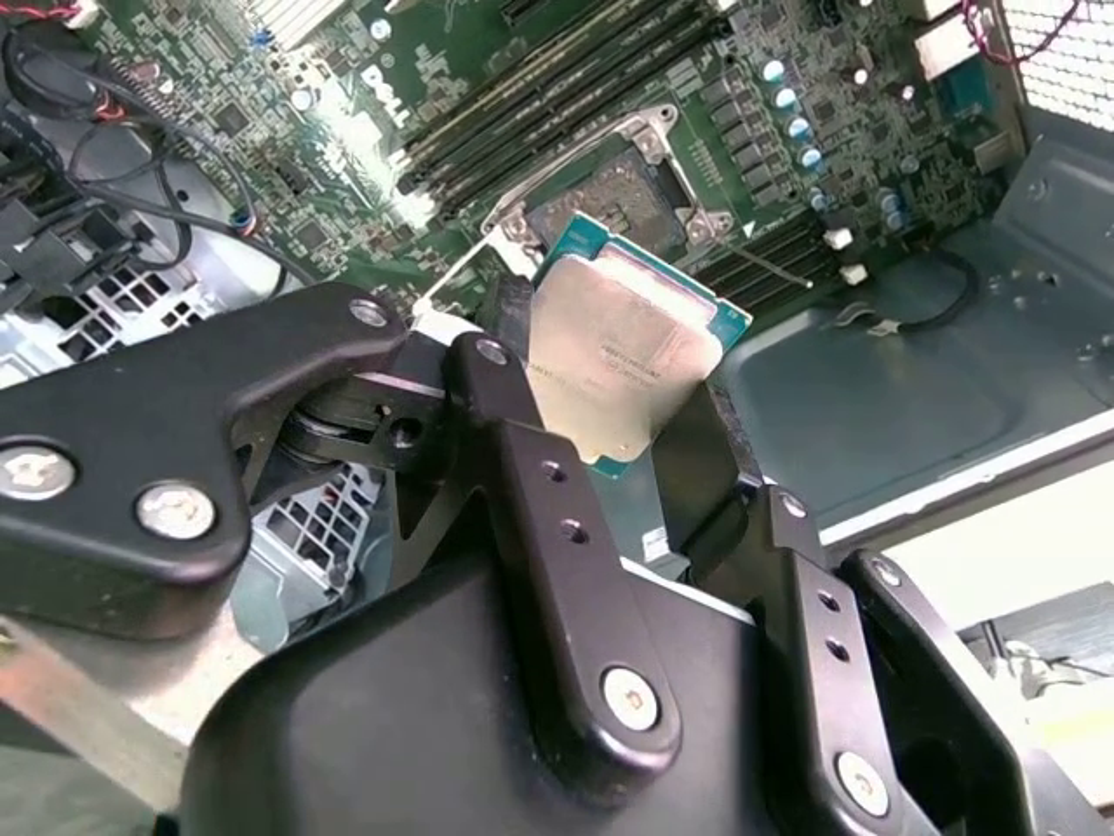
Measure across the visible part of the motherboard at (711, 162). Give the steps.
Real size ≈ 32.9 cm
Edges: (235, 162), (977, 162)
Size in the image = 977 - 235 = 742 px
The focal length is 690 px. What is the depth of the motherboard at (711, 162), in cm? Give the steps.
Distance = focal length × real size / size in the image = 690 × 32.9 / 742 = 30.6 cm
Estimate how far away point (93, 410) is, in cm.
6.6
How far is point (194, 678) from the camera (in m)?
0.06
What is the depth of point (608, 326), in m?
0.14
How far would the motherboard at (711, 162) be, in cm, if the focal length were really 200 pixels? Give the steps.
Distance = focal length × real size / size in the image = 200 × 32.9 / 742 = 8.9 cm
